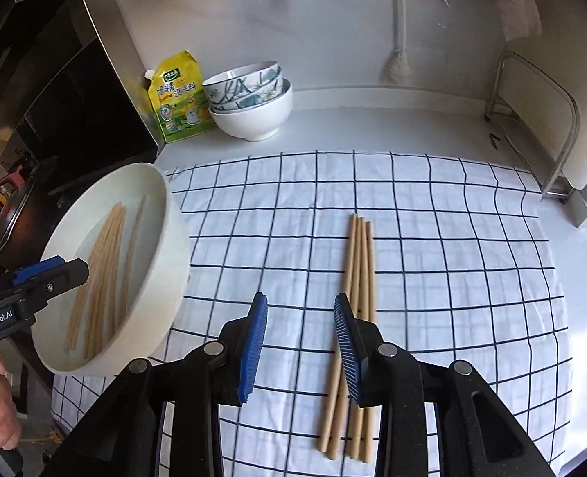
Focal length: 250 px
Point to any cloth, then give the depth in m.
(394, 284), 0.223 m
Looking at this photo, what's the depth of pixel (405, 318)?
0.203 m
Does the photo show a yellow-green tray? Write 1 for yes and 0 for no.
0
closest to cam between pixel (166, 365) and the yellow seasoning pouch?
Pixel (166, 365)
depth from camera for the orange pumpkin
Not in the image
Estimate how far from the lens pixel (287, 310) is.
0.227 m
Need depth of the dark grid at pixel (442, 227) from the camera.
0.244 m
